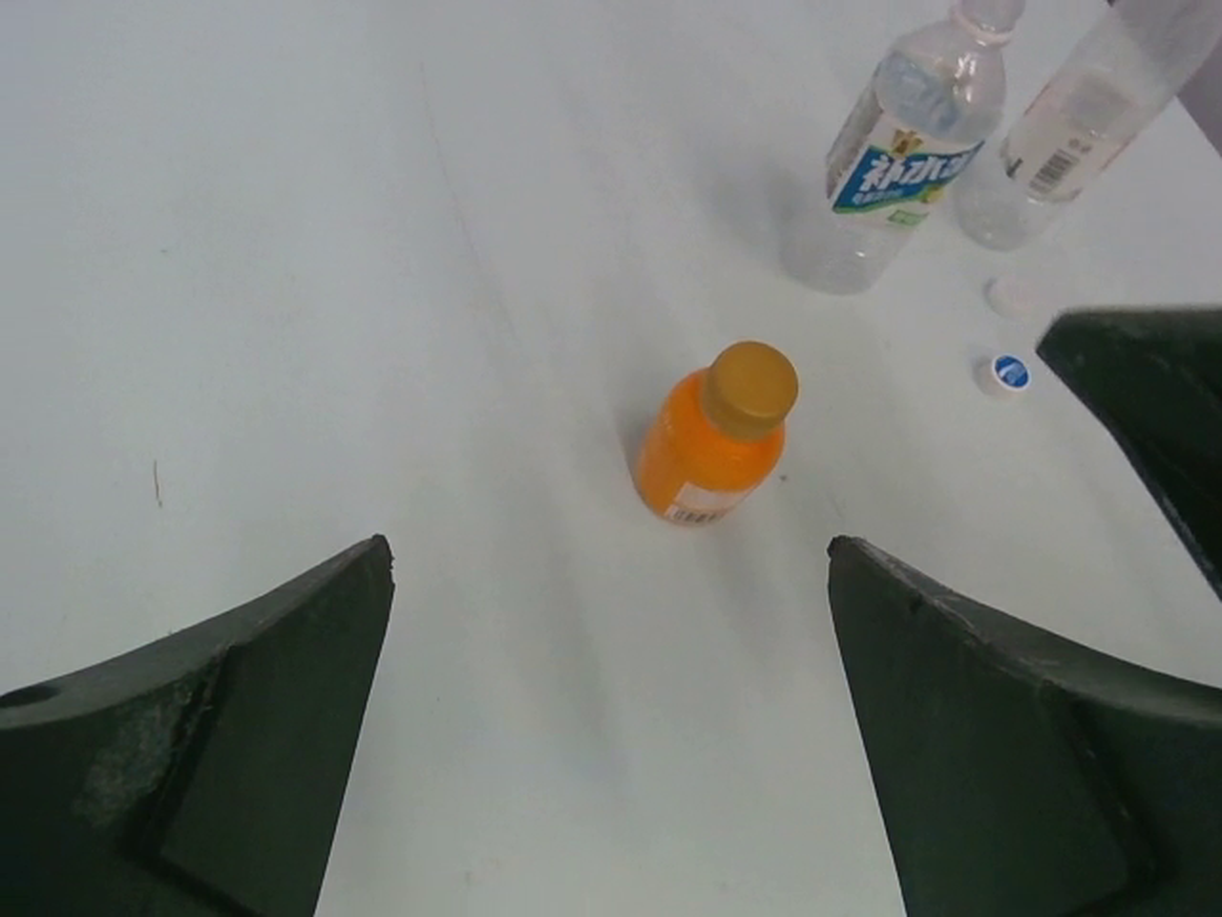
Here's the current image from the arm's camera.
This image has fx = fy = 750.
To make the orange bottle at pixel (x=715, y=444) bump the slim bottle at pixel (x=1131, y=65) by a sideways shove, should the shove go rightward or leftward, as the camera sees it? rightward
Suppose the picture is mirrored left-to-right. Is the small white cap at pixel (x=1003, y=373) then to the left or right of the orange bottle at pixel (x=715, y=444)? left
